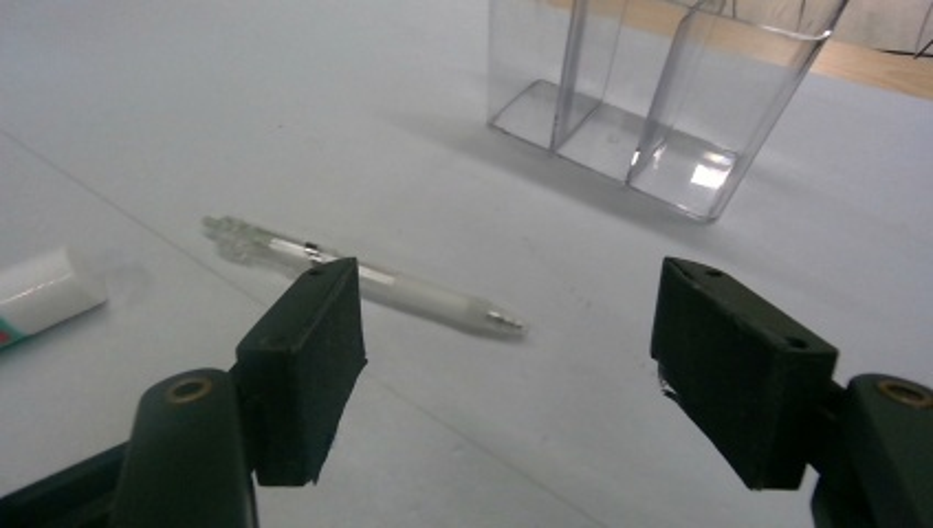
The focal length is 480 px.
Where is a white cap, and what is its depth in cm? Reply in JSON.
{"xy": [49, 289], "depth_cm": 17.2}
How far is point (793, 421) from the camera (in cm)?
6.8
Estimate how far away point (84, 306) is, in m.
0.181
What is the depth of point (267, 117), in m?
0.269
